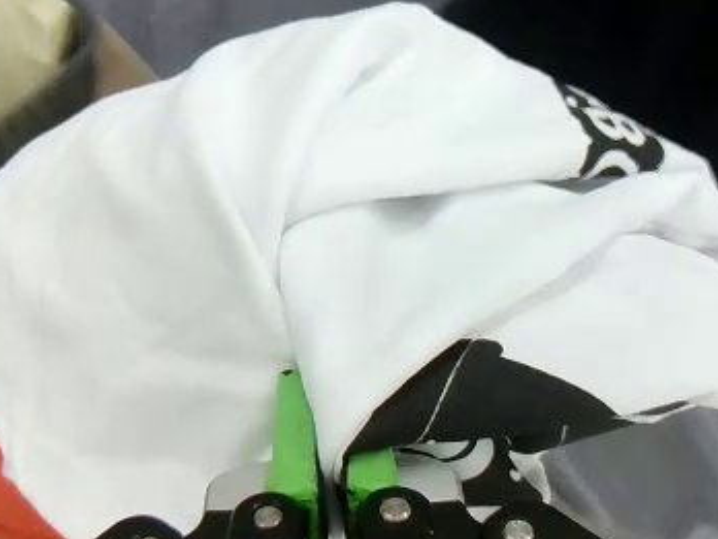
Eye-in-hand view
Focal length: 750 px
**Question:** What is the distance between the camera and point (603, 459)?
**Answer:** about 160.8 cm

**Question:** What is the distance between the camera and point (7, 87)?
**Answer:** about 52.2 cm

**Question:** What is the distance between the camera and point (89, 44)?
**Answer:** about 51.3 cm

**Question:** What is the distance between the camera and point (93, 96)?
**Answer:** about 61.6 cm

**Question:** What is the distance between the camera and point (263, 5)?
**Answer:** about 160.8 cm

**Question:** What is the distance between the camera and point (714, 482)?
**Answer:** about 168.2 cm

